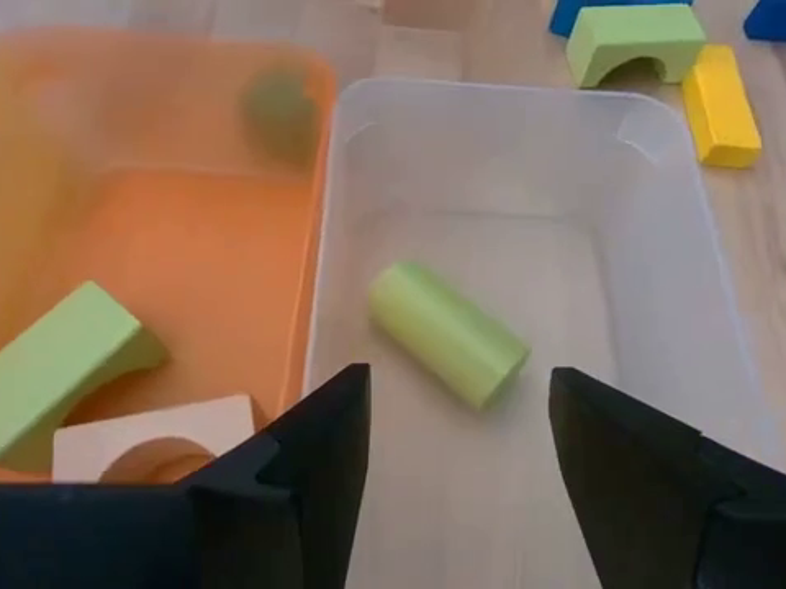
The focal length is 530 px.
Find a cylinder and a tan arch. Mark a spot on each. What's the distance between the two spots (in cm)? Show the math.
Cylinder: pixel (447, 334), depth ≈ 19.4 cm
Tan arch: pixel (149, 467), depth ≈ 17.9 cm
Gap across the image ≈ 11.1 cm
Depth gap = 19.4 - 17.9 = 1.5 cm
Total distance = sqrt(gap across the image^2 + depth gap^2) = sqrt(11.1^2 + 1.5^2) = 11.2 cm
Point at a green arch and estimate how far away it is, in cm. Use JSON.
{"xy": [43, 388], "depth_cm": 16.9}
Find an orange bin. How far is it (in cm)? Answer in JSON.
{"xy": [35, 98], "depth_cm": 20.4}
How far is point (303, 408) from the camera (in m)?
0.083
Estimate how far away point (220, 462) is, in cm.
6.6
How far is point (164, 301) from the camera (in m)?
0.218
